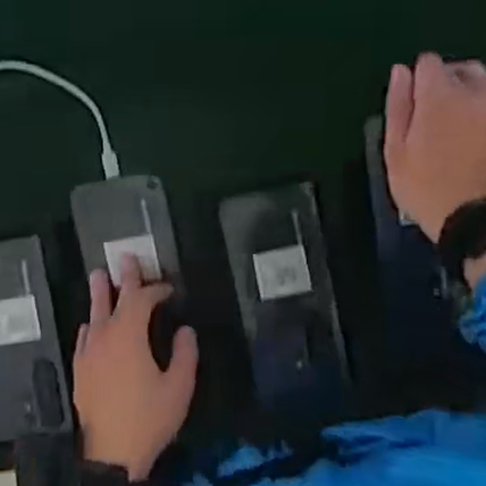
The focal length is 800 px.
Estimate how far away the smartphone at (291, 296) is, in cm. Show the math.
Opposite edges: (266, 190), (307, 409)
Actual span across the view ~ 17.8 cm
Span in pixels = sqrt((307 - 266)**2 + (409 - 190)**2) = 223 px
Depth = focal length * actual span / span in pixels = 800 * 17.8 / 223 = 63.9 cm
